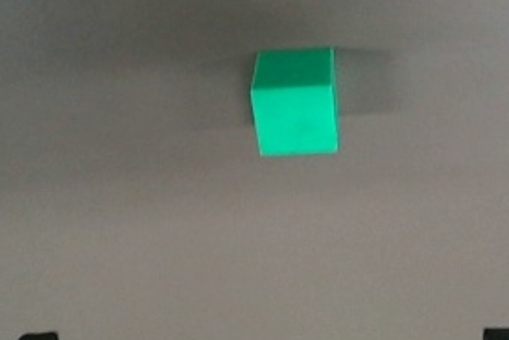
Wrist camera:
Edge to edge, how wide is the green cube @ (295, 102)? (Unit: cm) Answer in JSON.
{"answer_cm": 3.9}

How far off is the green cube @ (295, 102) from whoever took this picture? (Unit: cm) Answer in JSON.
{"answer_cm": 31.1}

